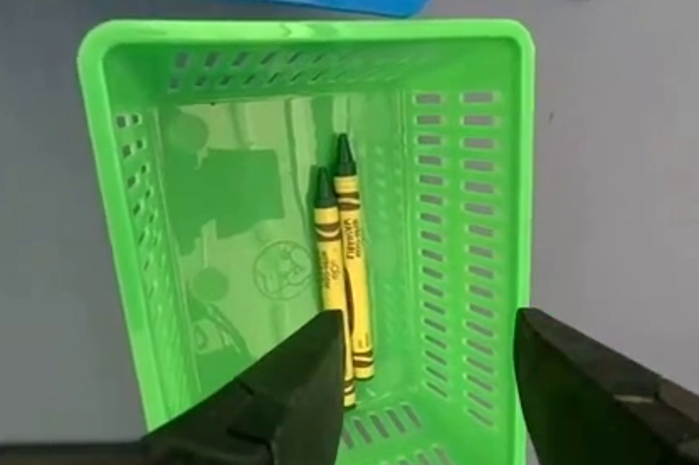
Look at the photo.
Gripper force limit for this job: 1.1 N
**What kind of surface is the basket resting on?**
A plain grey surface

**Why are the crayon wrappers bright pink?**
They aren't pink; they're yellow.

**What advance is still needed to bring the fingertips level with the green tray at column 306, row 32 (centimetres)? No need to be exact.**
4 cm more.

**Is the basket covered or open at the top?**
The basket is open at the top.

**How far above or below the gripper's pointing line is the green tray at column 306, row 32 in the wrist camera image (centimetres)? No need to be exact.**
Looks like 6 cm up.

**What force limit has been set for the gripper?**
1.1 N

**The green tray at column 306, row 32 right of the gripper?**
no

